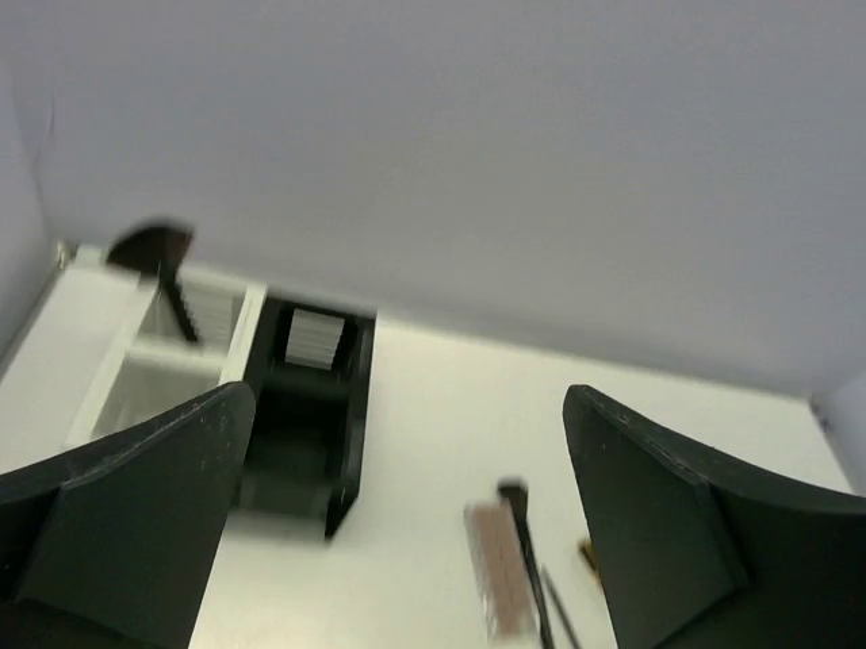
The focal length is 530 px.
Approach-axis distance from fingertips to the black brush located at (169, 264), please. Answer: About 0.253m, forward only.
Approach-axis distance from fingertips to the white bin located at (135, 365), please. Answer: That'd be 0.169m.
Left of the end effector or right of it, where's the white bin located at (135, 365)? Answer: For the white bin located at (135, 365), it's left.
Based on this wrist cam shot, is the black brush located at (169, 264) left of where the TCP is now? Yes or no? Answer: Yes
